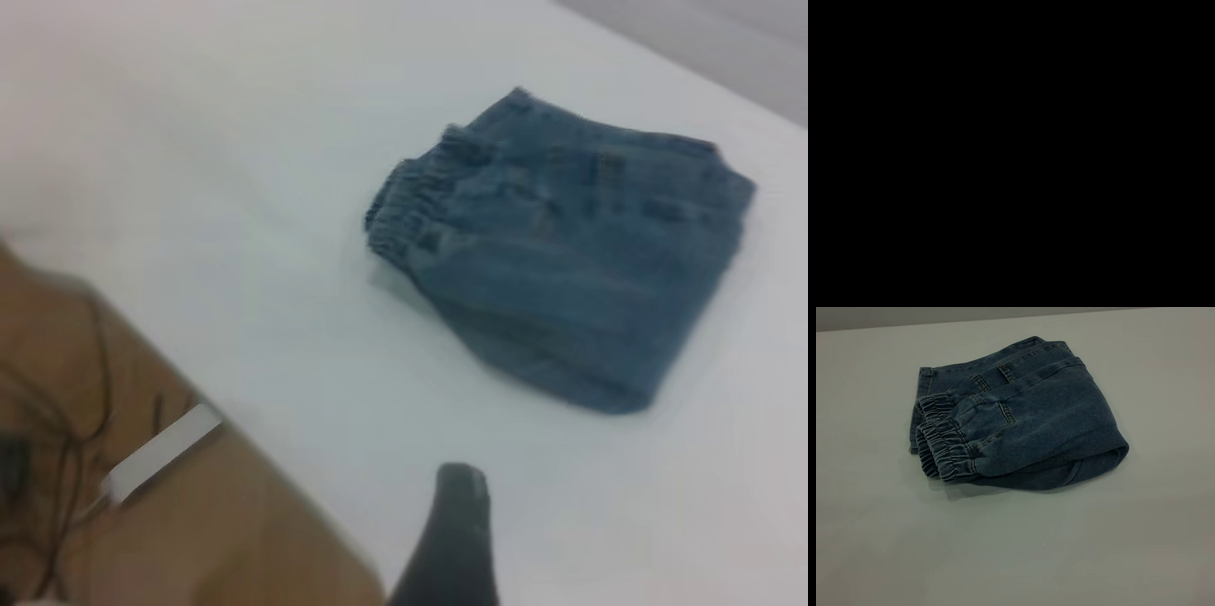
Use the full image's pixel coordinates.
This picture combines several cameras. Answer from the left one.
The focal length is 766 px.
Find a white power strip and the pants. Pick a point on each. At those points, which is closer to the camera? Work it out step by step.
White power strip: at (158, 454), depth: about 52.6 cm
Pants: at (568, 265), depth: about 59.4 cm
Compare the depths: 52.6 < 59.4
Closer: white power strip
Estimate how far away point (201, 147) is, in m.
0.708
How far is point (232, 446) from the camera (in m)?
0.529
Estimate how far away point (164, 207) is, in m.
0.661
